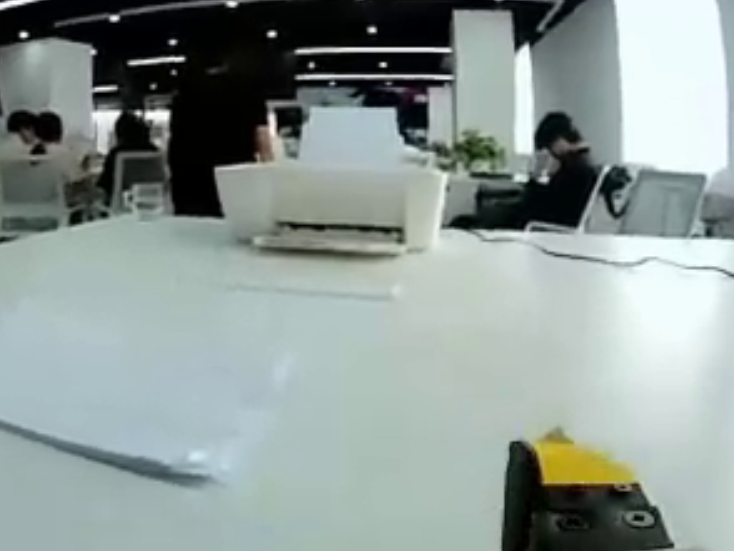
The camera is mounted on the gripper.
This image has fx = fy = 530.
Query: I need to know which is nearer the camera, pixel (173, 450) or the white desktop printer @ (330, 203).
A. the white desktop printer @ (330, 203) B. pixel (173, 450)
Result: B
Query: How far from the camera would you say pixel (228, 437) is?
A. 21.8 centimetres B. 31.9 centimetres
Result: B
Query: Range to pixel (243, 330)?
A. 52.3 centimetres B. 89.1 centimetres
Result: A
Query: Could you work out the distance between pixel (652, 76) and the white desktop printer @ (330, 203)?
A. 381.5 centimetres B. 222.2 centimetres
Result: A
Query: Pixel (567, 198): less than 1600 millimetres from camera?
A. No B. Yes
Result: A
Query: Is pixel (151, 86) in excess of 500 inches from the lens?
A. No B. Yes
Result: A
